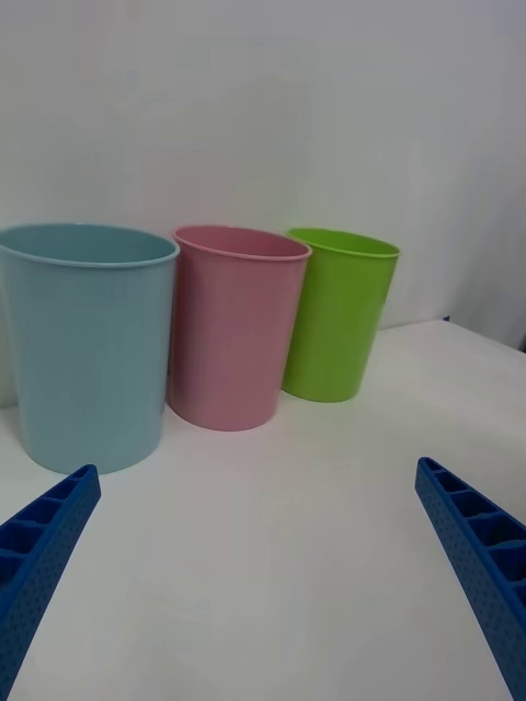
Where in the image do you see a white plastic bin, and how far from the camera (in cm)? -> not in the image
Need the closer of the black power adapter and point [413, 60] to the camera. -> not in view
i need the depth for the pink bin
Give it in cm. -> 48 cm
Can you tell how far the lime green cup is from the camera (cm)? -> 58 cm
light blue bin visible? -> yes
